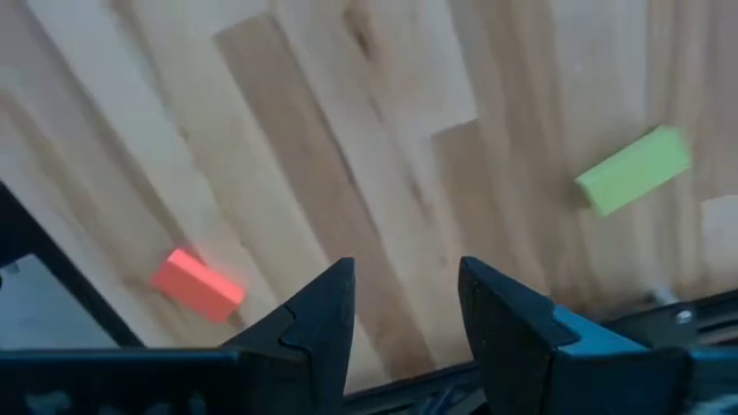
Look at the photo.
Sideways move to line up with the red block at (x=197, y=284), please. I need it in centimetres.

Left: 14.1 cm

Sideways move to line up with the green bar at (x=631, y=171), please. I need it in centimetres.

Right: 15.1 cm

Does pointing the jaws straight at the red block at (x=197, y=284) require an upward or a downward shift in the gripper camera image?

Down

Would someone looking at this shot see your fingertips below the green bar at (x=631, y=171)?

Yes

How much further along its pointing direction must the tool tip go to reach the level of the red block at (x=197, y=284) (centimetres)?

13.9 cm

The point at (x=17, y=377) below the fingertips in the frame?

Yes

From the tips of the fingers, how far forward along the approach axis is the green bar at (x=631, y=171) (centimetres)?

13.3 cm

